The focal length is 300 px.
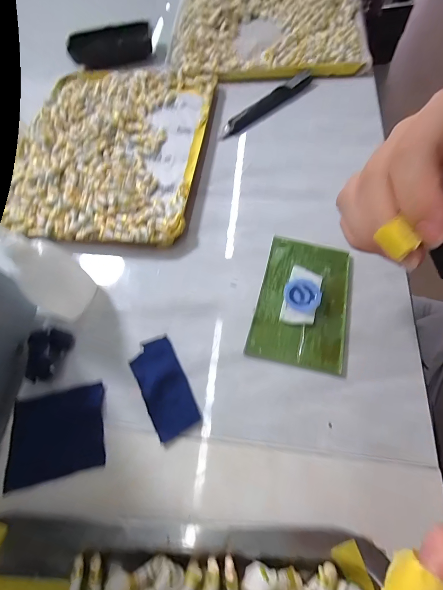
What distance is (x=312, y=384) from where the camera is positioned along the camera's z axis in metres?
0.212

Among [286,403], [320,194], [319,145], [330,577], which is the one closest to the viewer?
[330,577]

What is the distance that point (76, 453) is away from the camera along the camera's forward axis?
204 millimetres

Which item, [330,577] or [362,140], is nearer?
[330,577]

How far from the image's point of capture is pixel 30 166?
0.300 meters

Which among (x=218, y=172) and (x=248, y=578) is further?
(x=218, y=172)

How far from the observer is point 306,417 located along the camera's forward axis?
0.203m

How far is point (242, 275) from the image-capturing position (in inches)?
9.89

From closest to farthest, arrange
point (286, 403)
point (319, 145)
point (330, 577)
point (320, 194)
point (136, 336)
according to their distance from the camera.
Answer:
point (330, 577) → point (286, 403) → point (136, 336) → point (320, 194) → point (319, 145)

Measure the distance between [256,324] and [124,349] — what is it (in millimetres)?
103

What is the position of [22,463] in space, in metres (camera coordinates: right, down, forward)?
(-0.136, 0.115, 0.205)

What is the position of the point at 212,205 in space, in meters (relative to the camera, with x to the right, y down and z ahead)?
(-0.008, -0.086, 0.288)

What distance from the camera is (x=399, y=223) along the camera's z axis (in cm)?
13.3

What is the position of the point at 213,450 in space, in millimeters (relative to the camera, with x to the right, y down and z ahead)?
(-5, 101, 195)

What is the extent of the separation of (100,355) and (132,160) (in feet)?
0.667

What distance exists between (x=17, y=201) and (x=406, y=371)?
365mm

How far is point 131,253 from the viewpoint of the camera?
0.268m

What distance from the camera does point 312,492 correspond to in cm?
17.9

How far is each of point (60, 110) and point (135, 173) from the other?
14.2 cm

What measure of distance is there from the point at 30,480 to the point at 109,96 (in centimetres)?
38.2

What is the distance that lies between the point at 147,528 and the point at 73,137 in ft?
1.178

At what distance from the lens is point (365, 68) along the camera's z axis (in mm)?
341

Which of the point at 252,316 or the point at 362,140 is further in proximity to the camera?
the point at 362,140
